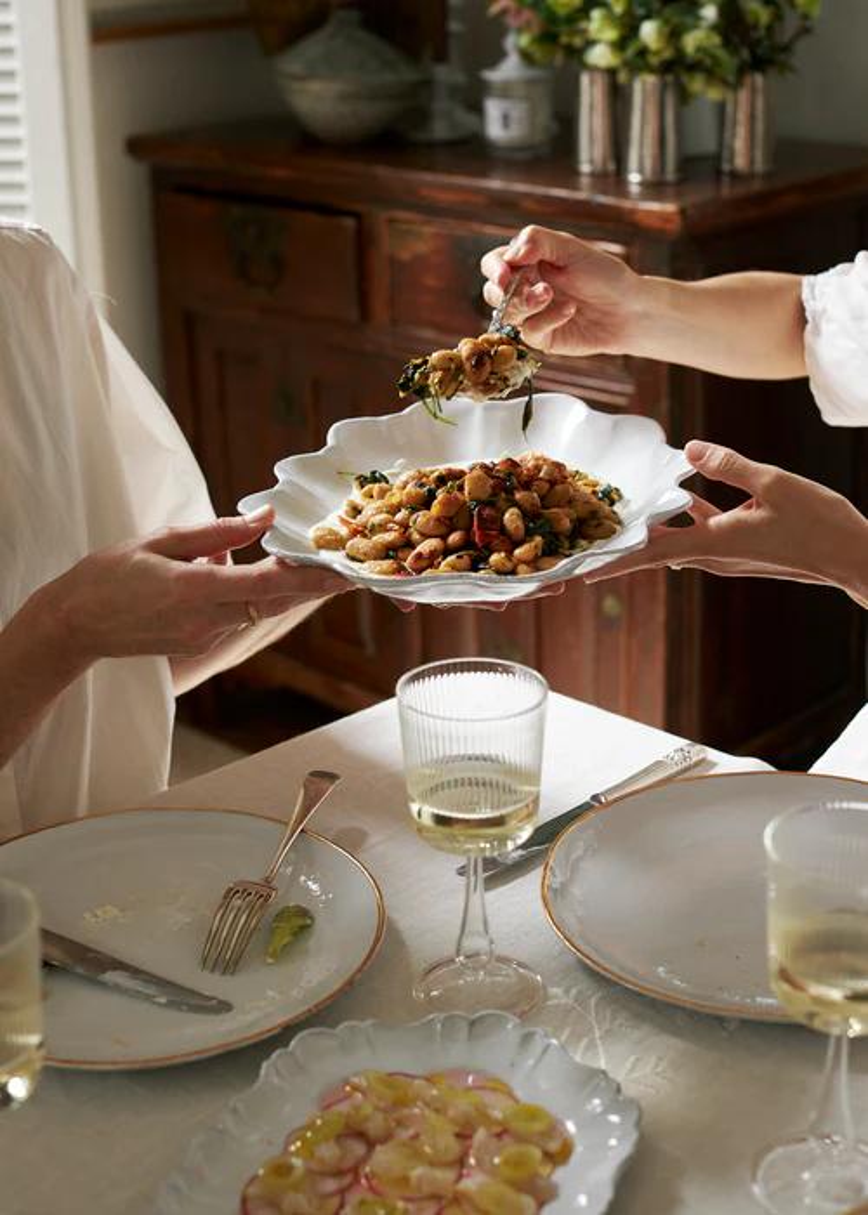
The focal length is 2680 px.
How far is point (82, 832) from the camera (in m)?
1.568
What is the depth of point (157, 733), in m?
1.886
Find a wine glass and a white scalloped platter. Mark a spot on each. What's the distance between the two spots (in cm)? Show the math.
Wine glass: at (473, 807), depth ≈ 139.1 cm
White scalloped platter: at (464, 445), depth ≈ 186.1 cm
Difference across the image ≈ 21.7 cm
Depth difference = 186.1 - 139.1 = 47.0 cm
Distance = sqrt(difference across the image^2 + depth difference^2) = sqrt(21.7^2 + 47.0^2) = 51.8 cm
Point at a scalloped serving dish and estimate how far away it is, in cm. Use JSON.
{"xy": [414, 1054], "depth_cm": 134.7}
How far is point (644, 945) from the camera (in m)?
1.448
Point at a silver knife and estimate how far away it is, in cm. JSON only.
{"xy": [563, 820], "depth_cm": 158.9}
